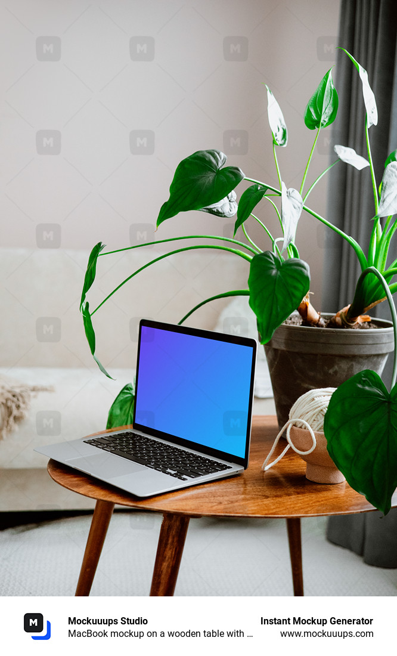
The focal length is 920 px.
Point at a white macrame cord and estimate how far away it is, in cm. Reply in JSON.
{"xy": [304, 417], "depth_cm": 148.2}
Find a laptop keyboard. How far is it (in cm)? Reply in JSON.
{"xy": [157, 454], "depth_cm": 155.7}
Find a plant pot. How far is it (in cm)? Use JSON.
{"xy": [322, 359], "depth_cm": 161.9}
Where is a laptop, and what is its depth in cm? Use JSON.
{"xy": [176, 414], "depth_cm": 161.7}
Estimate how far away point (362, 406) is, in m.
1.314
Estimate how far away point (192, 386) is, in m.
1.596
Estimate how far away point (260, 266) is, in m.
1.352
